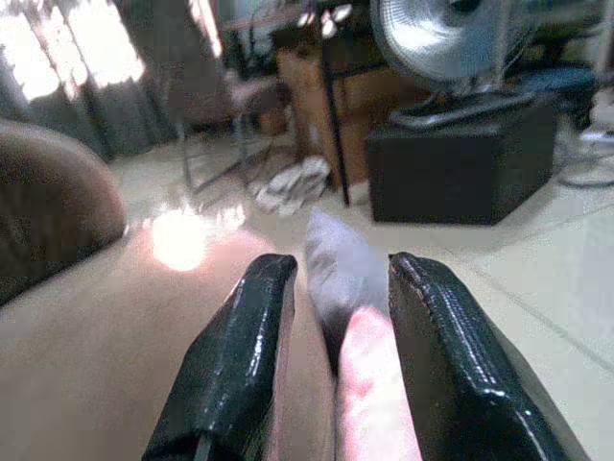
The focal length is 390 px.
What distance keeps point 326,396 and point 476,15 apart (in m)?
1.026

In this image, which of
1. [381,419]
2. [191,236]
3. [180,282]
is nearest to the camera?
[381,419]

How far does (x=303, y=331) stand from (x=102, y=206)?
47.7cm

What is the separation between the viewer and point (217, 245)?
24.35 inches

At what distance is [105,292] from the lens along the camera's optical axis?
0.536 meters

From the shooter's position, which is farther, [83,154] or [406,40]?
[406,40]

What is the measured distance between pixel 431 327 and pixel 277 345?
0.027 metres

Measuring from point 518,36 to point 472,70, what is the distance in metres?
0.142

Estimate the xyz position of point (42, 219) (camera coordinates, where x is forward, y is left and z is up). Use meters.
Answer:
(0.638, 0.437, 0.018)

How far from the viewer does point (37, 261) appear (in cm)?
64.1

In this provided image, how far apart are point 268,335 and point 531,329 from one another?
906mm

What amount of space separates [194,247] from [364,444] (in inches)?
15.41

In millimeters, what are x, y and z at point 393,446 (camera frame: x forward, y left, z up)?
(333, -70, -183)

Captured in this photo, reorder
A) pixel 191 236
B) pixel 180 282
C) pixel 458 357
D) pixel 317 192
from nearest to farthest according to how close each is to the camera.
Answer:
pixel 458 357
pixel 180 282
pixel 191 236
pixel 317 192

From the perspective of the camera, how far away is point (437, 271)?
0.272 ft

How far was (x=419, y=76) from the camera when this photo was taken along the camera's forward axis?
3.500 ft

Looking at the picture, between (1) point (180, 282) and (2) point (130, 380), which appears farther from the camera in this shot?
(1) point (180, 282)

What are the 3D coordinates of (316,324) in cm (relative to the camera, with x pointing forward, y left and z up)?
(49.2, -0.7, -11.7)

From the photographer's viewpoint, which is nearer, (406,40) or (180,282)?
(180,282)

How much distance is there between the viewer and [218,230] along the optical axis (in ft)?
2.237

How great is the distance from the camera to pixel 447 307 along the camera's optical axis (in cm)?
6.9

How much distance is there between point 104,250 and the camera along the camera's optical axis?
0.707m

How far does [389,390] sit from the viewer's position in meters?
0.375
